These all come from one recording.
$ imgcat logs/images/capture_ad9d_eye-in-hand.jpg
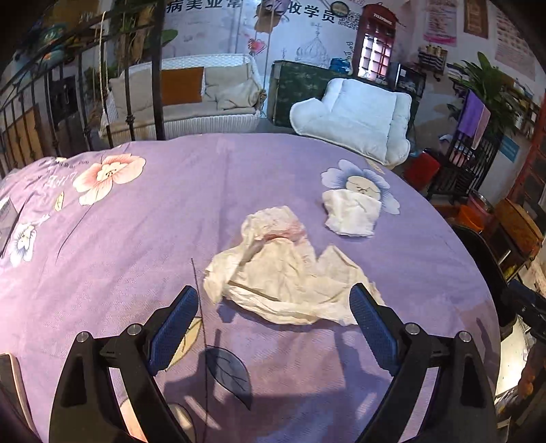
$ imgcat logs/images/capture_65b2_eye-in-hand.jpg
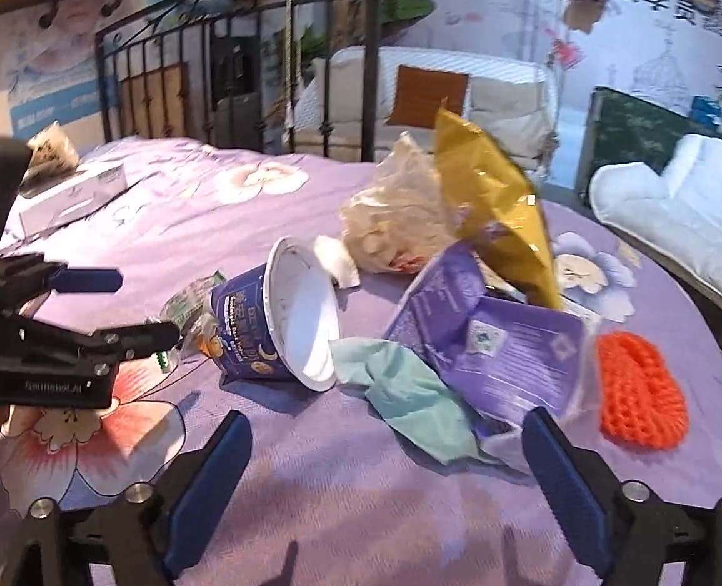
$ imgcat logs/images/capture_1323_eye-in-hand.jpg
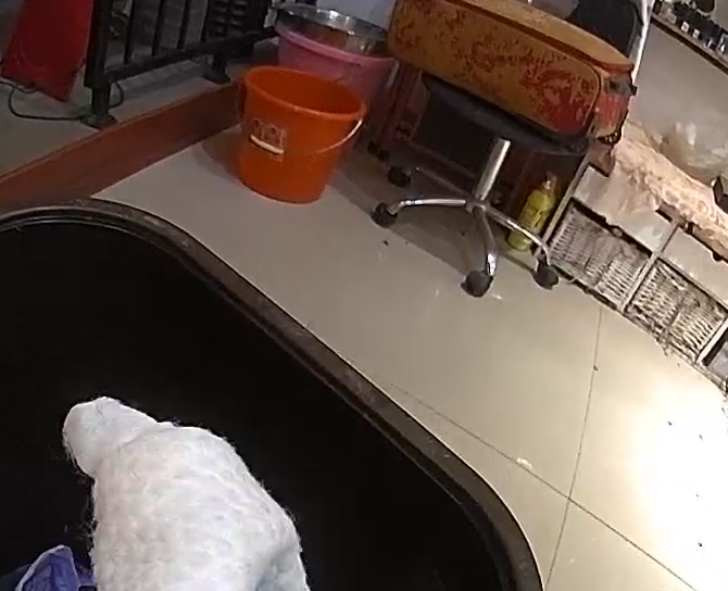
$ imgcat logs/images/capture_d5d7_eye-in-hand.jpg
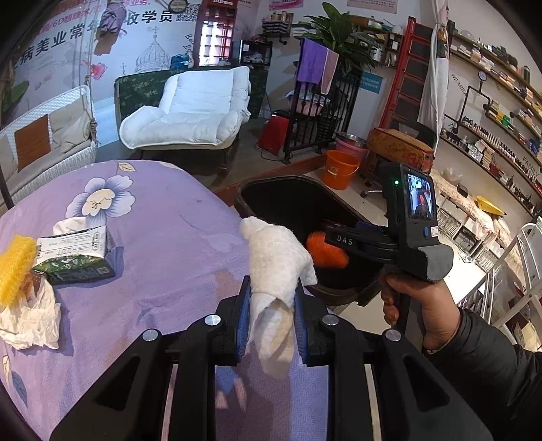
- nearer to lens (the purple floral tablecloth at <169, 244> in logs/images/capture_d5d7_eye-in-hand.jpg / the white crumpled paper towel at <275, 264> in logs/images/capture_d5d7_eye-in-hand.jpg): white crumpled paper towel
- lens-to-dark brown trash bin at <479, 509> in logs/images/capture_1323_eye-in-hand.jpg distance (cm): 23.8
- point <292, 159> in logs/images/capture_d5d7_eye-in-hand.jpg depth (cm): 165.2
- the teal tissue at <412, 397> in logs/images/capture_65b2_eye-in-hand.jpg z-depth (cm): 18.9
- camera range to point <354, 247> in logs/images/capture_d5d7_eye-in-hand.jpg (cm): 19.0
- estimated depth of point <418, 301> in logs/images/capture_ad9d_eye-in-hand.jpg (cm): 18.3
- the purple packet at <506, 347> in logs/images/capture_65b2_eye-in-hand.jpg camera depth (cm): 18.1
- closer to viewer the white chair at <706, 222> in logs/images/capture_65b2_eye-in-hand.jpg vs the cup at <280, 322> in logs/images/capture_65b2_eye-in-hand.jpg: cup
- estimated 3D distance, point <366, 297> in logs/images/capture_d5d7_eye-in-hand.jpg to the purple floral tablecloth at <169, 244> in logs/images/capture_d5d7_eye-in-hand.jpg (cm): 25.8
